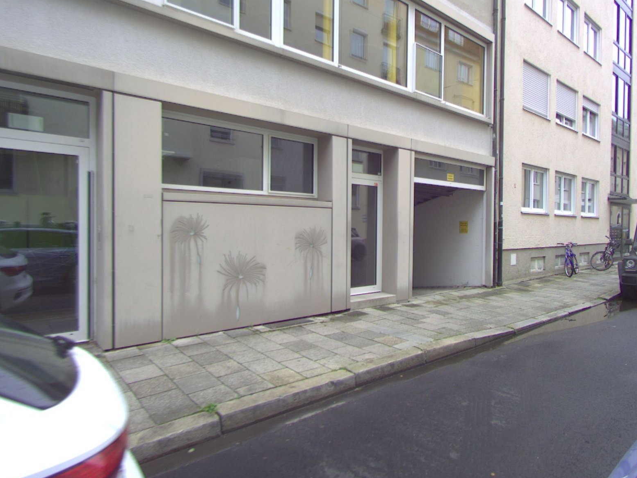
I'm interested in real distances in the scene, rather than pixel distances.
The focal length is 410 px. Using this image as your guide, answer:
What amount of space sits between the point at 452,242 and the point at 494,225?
1314 millimetres

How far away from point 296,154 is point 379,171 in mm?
1649

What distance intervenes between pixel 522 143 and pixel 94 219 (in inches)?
412

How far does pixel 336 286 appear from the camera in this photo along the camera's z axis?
22.2ft

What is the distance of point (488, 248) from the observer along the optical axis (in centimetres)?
987

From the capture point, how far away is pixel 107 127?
4579mm

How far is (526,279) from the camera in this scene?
36.5ft

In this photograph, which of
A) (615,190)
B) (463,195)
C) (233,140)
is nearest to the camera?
(233,140)

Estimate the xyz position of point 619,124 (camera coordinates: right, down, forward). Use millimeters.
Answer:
(13352, -4877, 17641)

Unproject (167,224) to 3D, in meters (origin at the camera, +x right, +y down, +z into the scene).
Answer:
(-1.84, -0.17, 5.03)

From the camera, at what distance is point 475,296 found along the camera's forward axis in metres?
8.76

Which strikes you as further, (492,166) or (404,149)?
(492,166)

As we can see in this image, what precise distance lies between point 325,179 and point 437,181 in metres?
3.02

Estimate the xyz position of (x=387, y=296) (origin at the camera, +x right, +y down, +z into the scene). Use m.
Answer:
(1.28, 1.01, 7.51)

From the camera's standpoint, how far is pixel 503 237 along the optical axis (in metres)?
10.1

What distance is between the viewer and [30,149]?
452 centimetres

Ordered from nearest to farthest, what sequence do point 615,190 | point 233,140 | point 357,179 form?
point 357,179 < point 233,140 < point 615,190

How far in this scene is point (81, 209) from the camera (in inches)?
190

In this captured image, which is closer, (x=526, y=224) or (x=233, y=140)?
(x=233, y=140)

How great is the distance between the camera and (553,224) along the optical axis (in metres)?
12.3

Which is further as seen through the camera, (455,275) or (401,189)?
(455,275)

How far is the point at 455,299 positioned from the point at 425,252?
11.0 feet

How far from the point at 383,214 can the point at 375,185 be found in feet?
1.91
